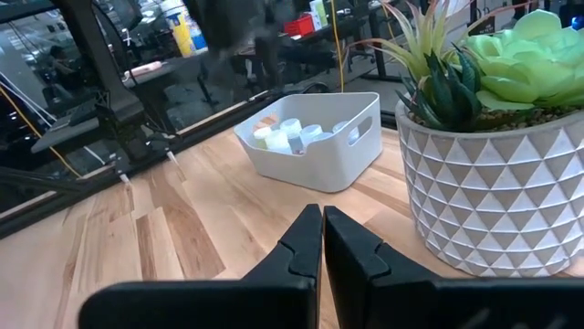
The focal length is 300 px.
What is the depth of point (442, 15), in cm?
20.2
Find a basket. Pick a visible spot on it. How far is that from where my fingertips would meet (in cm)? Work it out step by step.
Where the fingertips would meet: at (324, 216), depth ~ 10.9 cm
Basket: at (314, 160), depth ~ 35.6 cm
Forward = object depth - fingertip depth = 35.6 - 10.9 = 24.7 cm
Right of the fingertips ~ 1.2 cm
Down from the fingertips ~ -2.5 cm
Total distance = sqrt(forward**2 + right**2 + down**2) = sqrt(24.7**2 + 1.2**2 + (-2.5)**2) = 24.9 cm
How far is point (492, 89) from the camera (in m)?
0.170
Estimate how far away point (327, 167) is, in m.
0.356
